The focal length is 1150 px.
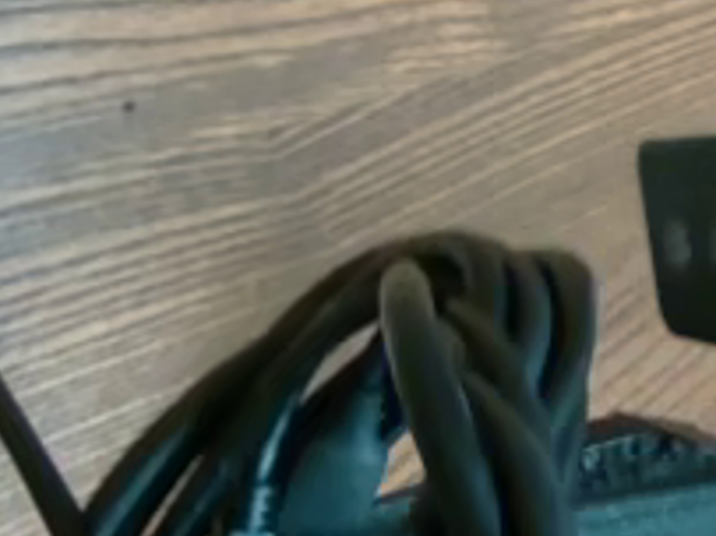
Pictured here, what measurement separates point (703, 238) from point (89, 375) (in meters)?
0.182

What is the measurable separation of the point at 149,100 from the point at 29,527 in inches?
4.74

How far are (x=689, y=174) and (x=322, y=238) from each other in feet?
0.599

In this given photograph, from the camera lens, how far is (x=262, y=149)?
36.6cm

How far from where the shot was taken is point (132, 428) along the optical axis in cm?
33.1

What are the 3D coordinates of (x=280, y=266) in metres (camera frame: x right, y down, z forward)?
(-0.022, 0.000, 0.366)

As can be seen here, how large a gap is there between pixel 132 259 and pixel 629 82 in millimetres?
236

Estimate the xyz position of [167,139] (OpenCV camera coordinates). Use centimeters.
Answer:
(-5.1, -3.5, 34.8)

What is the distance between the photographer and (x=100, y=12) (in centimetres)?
34.0

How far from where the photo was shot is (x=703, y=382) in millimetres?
494

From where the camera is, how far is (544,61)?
1.473 ft

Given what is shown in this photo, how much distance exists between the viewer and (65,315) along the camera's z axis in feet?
1.064

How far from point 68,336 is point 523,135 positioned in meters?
0.190

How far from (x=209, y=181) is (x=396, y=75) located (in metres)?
0.083

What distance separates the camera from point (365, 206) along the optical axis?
389 mm

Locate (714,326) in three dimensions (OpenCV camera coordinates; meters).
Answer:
(0.066, 0.010, 0.208)

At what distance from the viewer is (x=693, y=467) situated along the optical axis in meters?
0.192

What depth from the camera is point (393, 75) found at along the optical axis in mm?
400
